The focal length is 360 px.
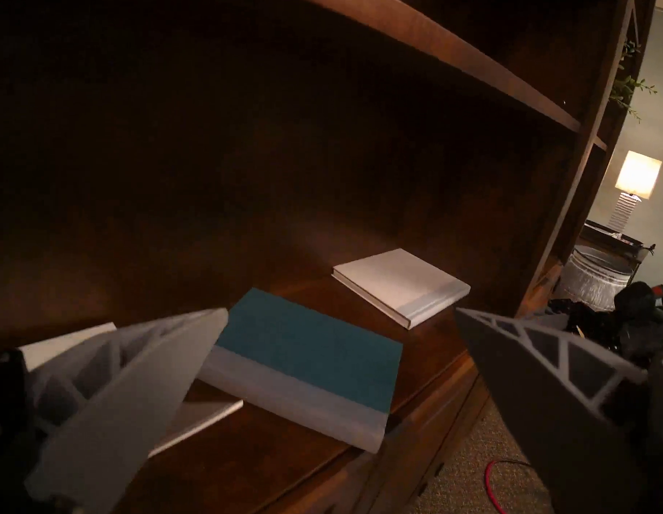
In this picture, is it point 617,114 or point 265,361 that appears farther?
point 617,114

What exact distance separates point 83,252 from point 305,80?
0.354 metres

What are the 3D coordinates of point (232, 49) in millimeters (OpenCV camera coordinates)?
(-115, -238, 373)

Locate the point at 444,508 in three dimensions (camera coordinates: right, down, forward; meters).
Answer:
(0.358, 0.812, 1.077)

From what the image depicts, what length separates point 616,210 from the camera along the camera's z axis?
2.326 metres

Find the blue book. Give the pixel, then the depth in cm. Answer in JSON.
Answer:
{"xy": [303, 360], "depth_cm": 44.6}

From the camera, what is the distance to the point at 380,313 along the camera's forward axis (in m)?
0.632

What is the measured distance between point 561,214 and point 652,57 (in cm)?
283.2

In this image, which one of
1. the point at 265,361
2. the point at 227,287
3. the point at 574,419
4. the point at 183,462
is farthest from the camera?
the point at 227,287

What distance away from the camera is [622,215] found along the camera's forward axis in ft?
7.551

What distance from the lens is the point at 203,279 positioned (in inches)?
20.12

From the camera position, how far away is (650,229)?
235.8 cm

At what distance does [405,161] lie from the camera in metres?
0.725

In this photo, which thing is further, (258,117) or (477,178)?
(477,178)

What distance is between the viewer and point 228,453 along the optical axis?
1.145 feet

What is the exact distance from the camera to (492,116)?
64.8 centimetres

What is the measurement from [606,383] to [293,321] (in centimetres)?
46.3

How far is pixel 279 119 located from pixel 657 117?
10.302ft
